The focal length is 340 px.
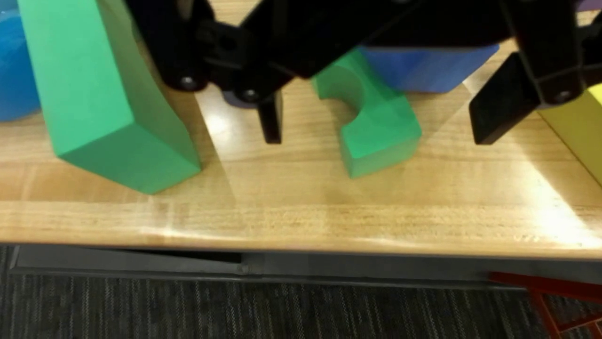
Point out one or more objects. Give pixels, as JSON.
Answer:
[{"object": "blue block", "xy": [425, 70]}, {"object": "small green arch block", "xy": [381, 127]}]

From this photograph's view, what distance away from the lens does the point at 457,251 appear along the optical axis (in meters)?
0.23

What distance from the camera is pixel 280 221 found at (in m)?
0.24
